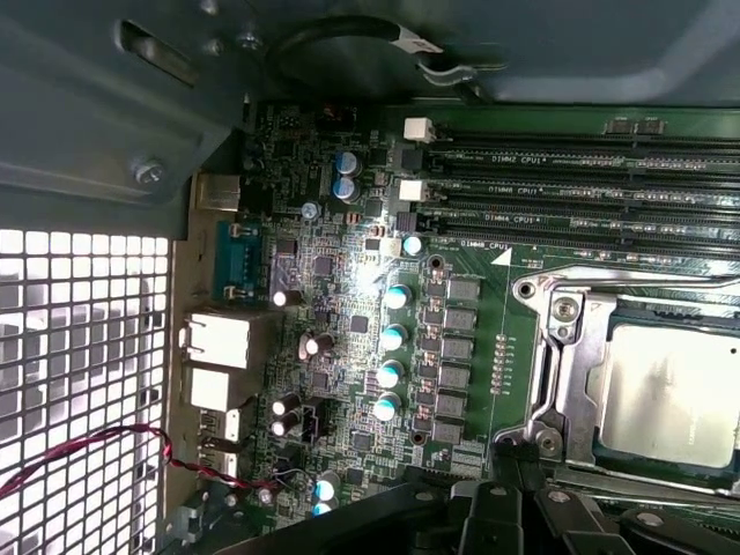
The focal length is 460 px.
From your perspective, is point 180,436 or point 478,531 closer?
point 478,531

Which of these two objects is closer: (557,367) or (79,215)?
(79,215)

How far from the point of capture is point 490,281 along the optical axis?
0.530ft

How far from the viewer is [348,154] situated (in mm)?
164

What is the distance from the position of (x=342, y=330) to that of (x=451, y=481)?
0.228ft

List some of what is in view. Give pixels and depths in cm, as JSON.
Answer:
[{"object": "silvery cpu cover", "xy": [569, 370], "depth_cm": 15.1}, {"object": "thin metal lever", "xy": [624, 476], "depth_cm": 14.8}]

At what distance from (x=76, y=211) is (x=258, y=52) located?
65 millimetres

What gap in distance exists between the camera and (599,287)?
0.493ft

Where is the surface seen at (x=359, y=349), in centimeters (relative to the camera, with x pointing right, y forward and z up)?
(-0.3, 17.6, -2.4)

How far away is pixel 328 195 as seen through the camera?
175mm

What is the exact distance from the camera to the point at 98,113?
0.095 m

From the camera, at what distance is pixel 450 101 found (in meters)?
0.163

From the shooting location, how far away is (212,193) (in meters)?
0.160

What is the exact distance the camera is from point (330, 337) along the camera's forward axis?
17.8 cm

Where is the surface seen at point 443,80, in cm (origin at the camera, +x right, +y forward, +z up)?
(2.4, 14.3, 6.5)

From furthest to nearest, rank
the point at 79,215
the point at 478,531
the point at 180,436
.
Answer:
the point at 180,436, the point at 79,215, the point at 478,531

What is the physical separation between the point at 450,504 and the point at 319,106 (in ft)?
0.433

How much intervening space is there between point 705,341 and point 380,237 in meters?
0.110
